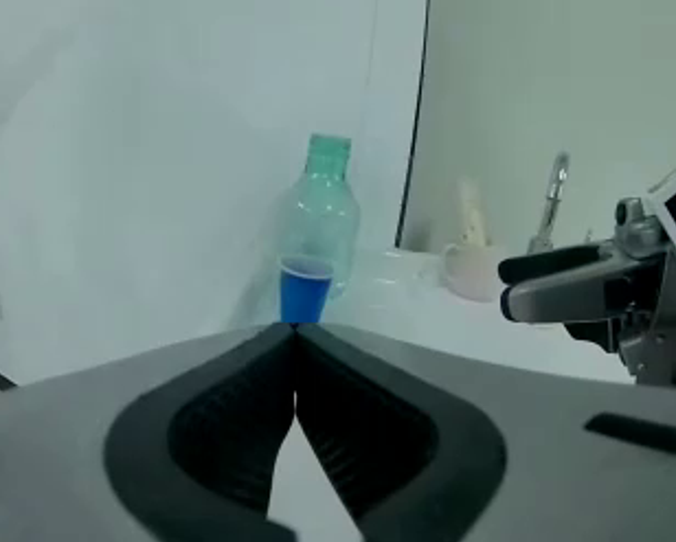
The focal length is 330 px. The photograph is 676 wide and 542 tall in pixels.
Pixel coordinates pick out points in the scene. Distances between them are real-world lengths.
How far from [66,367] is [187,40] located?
0.936 m

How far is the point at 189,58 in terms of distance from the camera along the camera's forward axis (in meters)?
0.520

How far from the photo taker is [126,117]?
562 mm

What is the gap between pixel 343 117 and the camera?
0.556m

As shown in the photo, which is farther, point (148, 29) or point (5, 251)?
point (5, 251)

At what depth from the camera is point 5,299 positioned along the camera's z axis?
74.1cm

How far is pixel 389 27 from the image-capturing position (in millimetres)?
497

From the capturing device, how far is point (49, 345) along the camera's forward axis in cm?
77.4

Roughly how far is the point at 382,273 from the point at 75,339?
0.801 meters

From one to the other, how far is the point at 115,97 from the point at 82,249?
37.4cm

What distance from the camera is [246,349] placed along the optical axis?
9.5cm

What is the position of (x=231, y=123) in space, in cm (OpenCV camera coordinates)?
(-20.3, -27.4, 56.5)

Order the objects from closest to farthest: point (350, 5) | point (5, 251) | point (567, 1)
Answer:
point (350, 5)
point (567, 1)
point (5, 251)

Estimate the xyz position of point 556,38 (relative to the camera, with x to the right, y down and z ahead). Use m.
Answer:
(0.573, -0.524, 0.623)

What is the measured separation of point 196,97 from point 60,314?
2.263 ft

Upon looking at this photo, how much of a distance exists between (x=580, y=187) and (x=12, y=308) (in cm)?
159.6

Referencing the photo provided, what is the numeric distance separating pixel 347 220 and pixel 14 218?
0.896 m

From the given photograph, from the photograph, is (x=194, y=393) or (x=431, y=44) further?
(x=431, y=44)

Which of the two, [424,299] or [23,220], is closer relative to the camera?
[424,299]

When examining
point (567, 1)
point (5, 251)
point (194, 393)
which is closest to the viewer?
point (194, 393)

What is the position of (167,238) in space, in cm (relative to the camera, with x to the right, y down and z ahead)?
(-35.5, -5.5, 64.6)

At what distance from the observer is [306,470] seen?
287mm

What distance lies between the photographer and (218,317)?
27.57 inches
